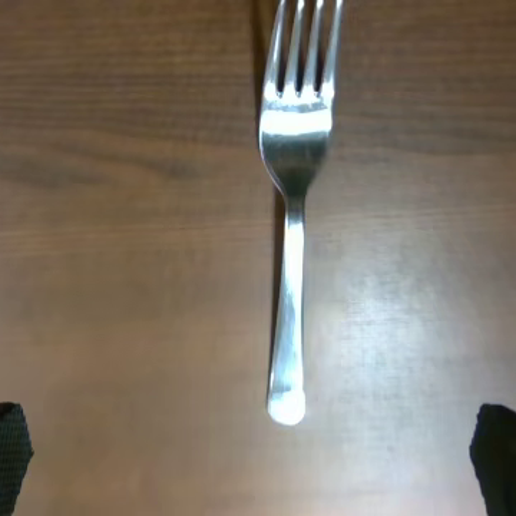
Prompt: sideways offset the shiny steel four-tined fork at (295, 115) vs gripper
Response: right 0.7in

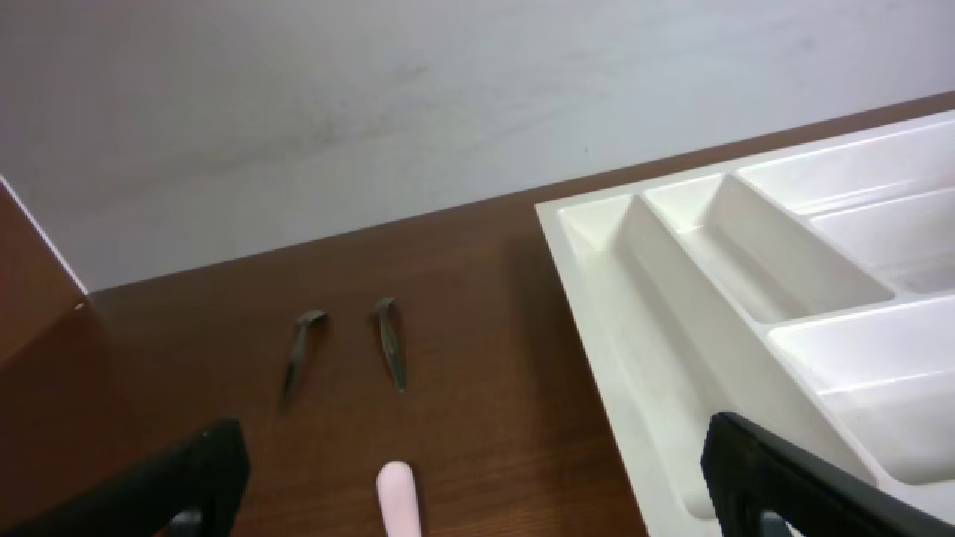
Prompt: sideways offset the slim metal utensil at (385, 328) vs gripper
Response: left 3.2in

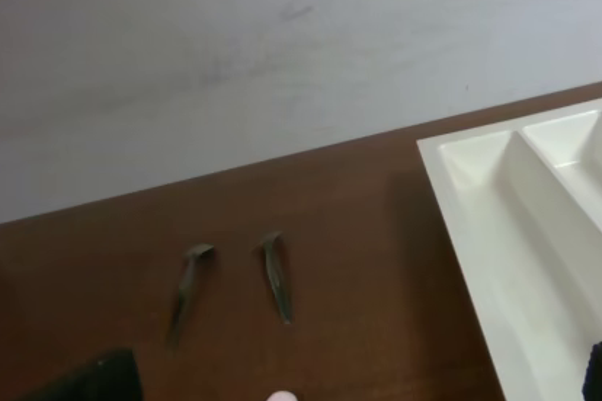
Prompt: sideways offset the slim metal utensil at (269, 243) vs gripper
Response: left 3.7in

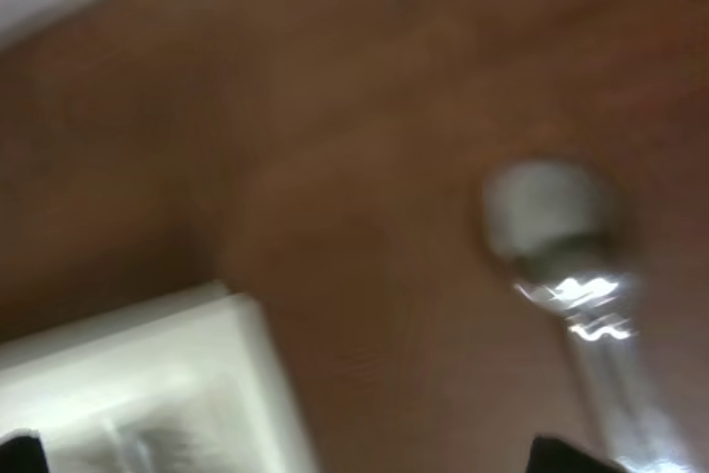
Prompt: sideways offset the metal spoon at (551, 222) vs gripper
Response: right 4.3in

